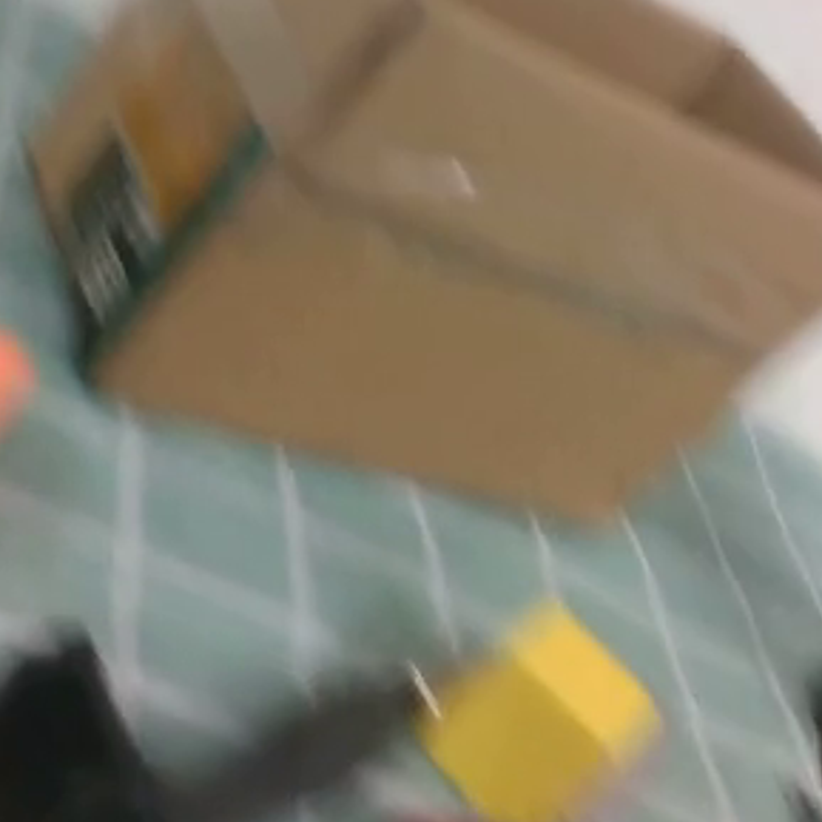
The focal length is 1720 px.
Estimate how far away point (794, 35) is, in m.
0.636
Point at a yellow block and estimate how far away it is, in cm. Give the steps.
Position in the image: (541, 721)
Edge pixels: (463, 799), (610, 652)
Span in pixels = sqrt((610 - 463)**2 + (799 - 652)**2) = 208 px
True span ~ 4.9 cm
Distance = focal length * true span / span in pixels = 1720 * 4.9 / 208 = 40.5 cm
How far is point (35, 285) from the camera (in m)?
0.457
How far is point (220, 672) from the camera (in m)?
0.383
